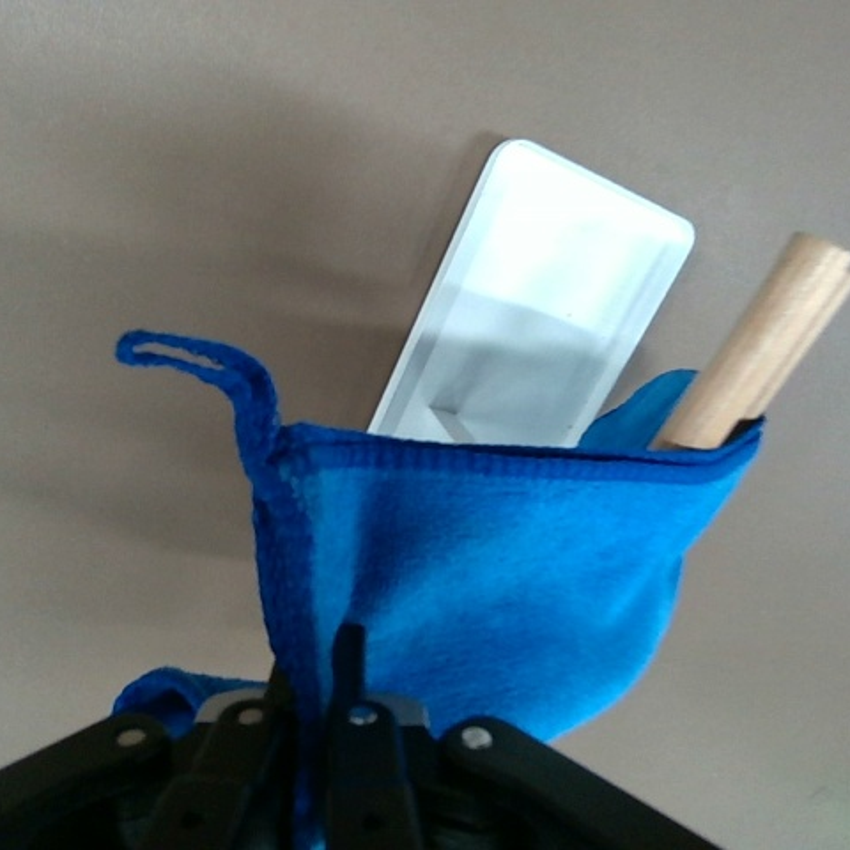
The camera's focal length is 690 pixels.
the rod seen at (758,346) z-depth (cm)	18.3
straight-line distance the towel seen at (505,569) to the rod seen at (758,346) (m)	0.092
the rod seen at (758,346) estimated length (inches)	2.4
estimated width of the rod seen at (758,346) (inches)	0.8
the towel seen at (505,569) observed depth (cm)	16.8
